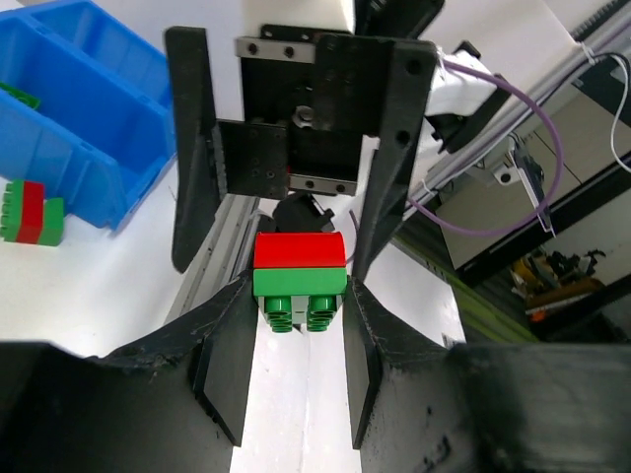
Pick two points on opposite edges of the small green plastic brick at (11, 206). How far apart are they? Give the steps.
Real size ≈ 6.6 cm
Edge pixels: (9, 240), (13, 181)
Size in the image = √((13 − 9)² + (240 − 181)²) = 59 px
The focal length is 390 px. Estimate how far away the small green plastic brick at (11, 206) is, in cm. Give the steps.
Depth = focal length × real size / size in the image = 390 × 6.6 / 59 = 43.6 cm
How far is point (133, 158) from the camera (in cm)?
56.2
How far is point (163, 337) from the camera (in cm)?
8.3
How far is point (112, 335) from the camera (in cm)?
41.5
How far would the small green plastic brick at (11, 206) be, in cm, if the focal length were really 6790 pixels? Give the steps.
Depth = focal length × real size / size in the image = 6790 × 6.6 / 59 = 759.6 cm
